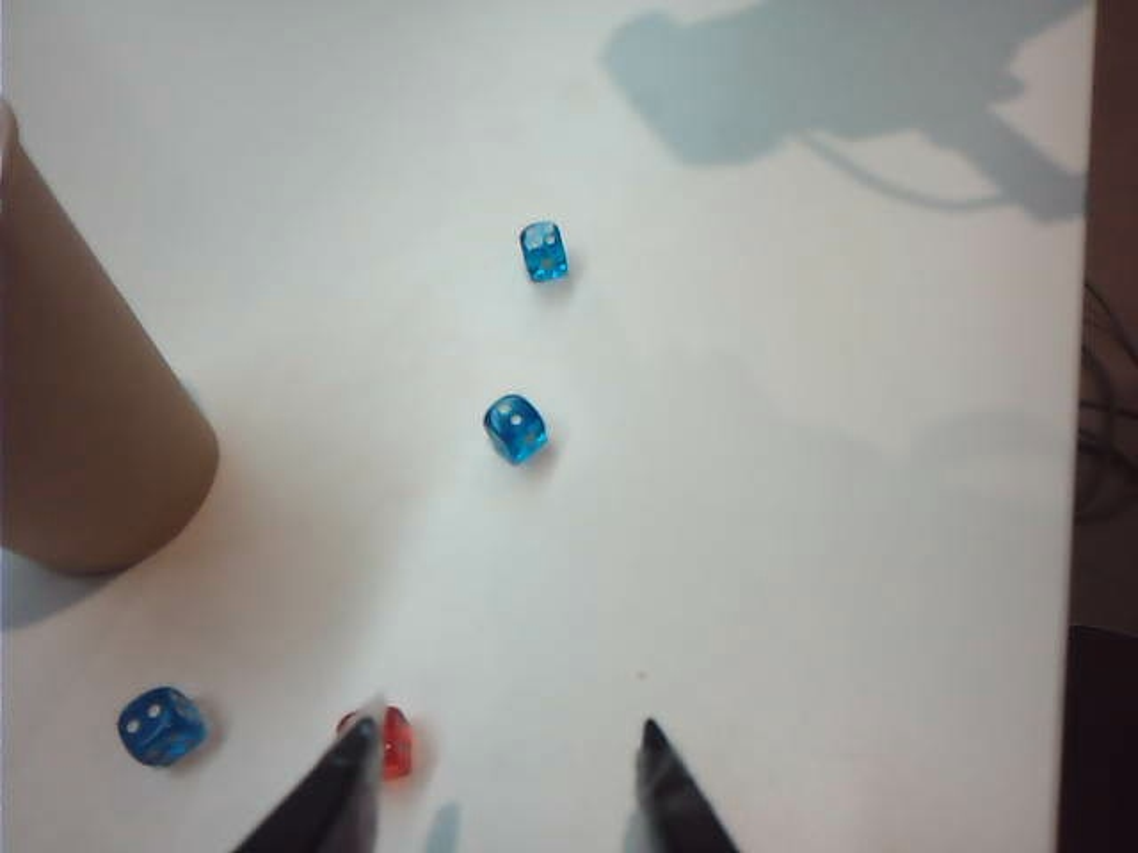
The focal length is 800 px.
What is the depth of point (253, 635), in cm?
18.5
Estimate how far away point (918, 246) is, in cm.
22.1
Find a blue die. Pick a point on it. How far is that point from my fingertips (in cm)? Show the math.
Where the fingertips would meet: pixel (505, 752), depth ≈ 9.5 cm
Blue die: pixel (160, 724), depth ≈ 16.4 cm
Ahead = object depth - fingertip depth = 16.4 - 9.5 = 6.9 cm
Right of the fingertips ≈ -7.6 cm
Down from the fingertips ≈ 2.2 cm
Total distance = √(ahead² + right² + down²) = √(6.9² + (-7.6)² + 2.2²) = 10.5 cm
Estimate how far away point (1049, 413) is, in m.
0.188
